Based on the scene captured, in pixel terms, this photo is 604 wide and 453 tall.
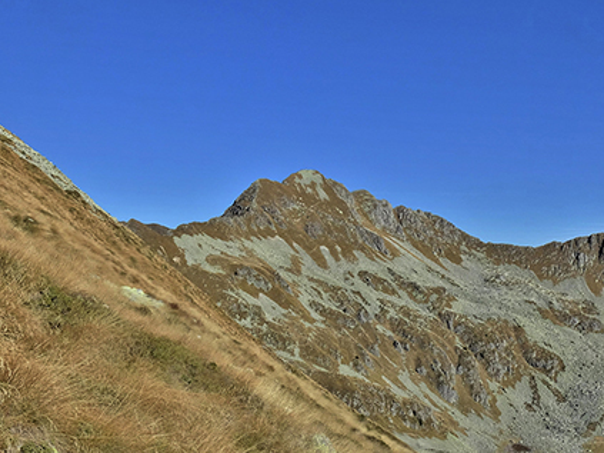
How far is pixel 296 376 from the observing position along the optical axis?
24284 mm

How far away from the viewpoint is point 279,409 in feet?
43.0

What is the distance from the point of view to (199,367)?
545 inches

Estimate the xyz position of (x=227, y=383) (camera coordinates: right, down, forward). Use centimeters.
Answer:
(-178, 378, 1375)

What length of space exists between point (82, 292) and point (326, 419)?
751cm

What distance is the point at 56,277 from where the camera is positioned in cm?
1523

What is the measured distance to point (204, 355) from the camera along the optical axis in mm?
15427

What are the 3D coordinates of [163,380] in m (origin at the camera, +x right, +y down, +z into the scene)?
(-2.79, 3.13, 11.76)

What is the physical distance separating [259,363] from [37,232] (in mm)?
11528

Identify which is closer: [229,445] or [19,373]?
[19,373]

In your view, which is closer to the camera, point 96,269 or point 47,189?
point 96,269

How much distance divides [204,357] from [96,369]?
529cm

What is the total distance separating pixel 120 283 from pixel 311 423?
11221mm

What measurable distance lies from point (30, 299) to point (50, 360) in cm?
380

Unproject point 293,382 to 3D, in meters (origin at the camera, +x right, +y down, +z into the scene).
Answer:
(-0.33, 5.90, 21.33)

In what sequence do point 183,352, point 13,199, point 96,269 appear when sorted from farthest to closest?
1. point 13,199
2. point 96,269
3. point 183,352

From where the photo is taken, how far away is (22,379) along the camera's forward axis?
7707mm

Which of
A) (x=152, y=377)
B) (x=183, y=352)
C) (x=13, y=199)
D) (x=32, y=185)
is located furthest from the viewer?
(x=32, y=185)

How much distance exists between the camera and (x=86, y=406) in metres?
8.17

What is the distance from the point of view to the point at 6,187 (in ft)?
100

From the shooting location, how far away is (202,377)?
13.3 meters

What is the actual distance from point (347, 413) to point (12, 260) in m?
11.9

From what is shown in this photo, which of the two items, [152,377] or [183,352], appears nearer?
[152,377]
